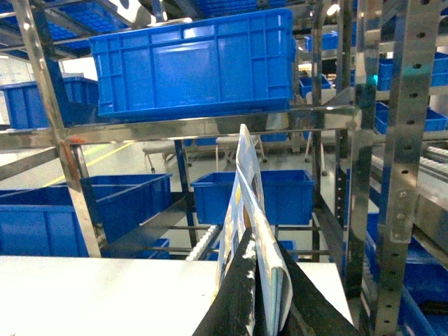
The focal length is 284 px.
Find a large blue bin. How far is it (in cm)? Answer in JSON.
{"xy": [196, 63], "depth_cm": 54.6}
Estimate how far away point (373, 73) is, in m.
0.489
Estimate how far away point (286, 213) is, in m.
1.079
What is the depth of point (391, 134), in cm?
54.8
